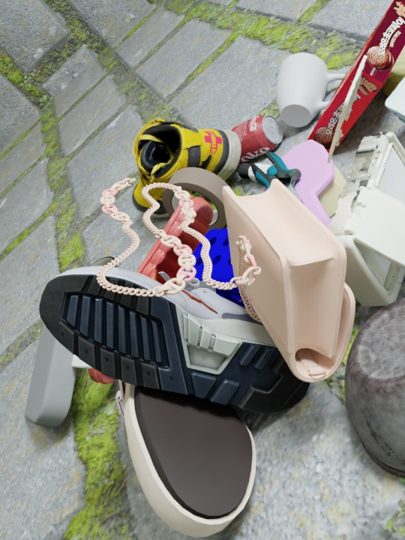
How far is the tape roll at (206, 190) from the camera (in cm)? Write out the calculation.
Edges: (162, 197), (222, 197)
True size parallel to the image plane: about 8.0 cm
Size in the image = 222 - 162 = 60 px
Focal length: about 690 px
Depth = focal length * true size / size in the image = 690 * 8.0 / 60 = 92.0 cm
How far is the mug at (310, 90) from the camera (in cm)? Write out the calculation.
Edges: (319, 57), (283, 121)
True size parallel to the image plane: about 10.3 cm
Size in the image = sqrt((319 - 283)^2 + (121 - 57)^2) = 73 px
Depth = focal length * true size / size in the image = 690 * 10.3 / 73 = 97.4 cm
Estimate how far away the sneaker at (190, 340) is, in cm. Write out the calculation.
Edges: (40, 299), (309, 386)
True size parallel to the image plane: about 25.5 cm
Size in the image = sqrt((309 - 40)^2 + (386 - 299)^2) = 283 px
Depth = focal length * true size / size in the image = 690 * 25.5 / 283 = 62.2 cm
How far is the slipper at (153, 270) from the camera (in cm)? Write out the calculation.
Edges: (205, 199), (91, 377)
True size parallel to the image plane: about 24.8 cm
Size in the image = sqrt((205 - 91)^2 + (377 - 199)^2) = 211 px
Depth = focal length * true size / size in the image = 690 * 24.8 / 211 = 81.1 cm
